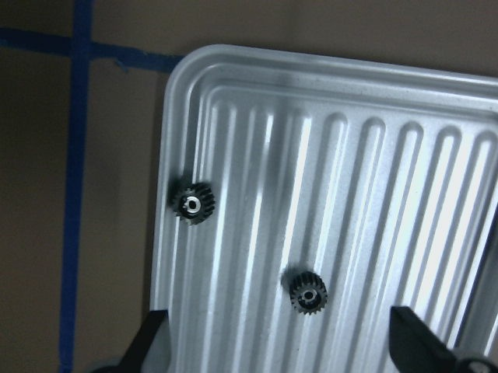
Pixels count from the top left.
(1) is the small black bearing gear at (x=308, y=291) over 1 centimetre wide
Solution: yes
